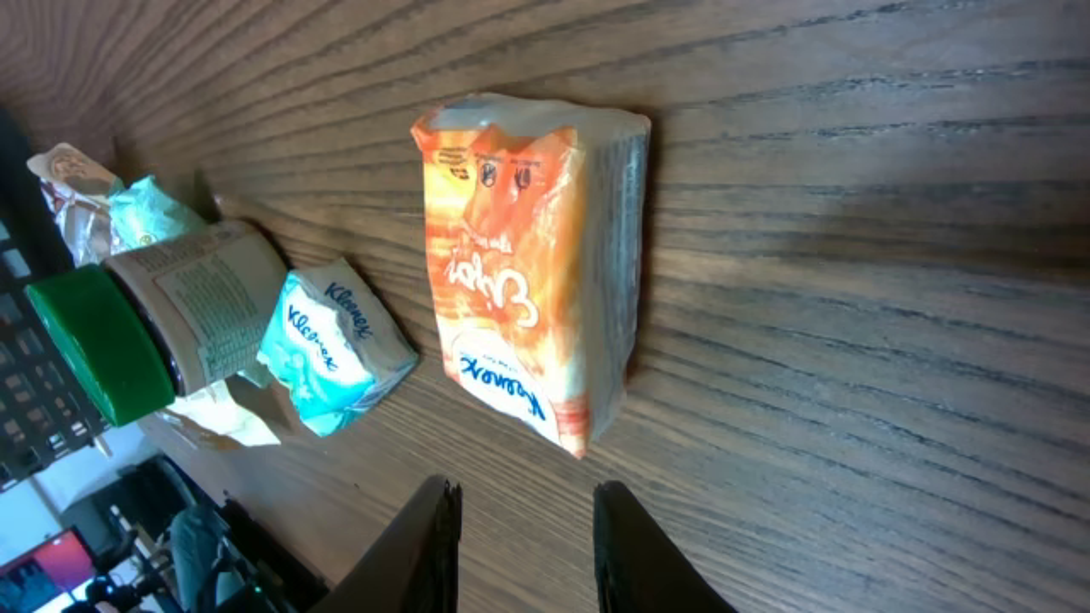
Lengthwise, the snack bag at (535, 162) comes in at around 7.2 centimetres.
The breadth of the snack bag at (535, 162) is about 5.1 centimetres.
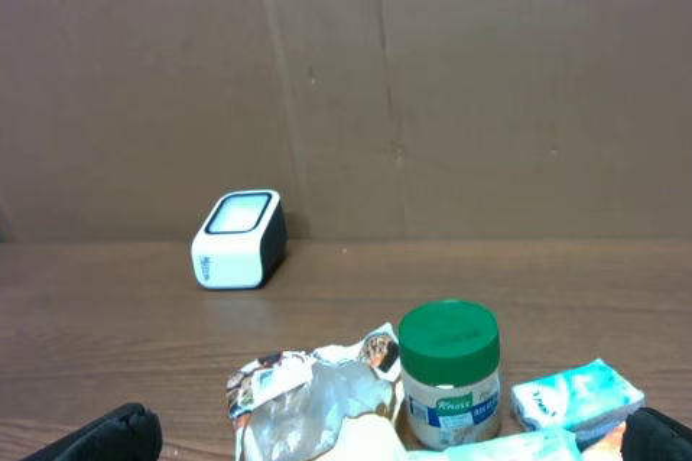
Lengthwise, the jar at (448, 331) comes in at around 9.2 centimetres.
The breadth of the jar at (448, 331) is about 6.0 centimetres.
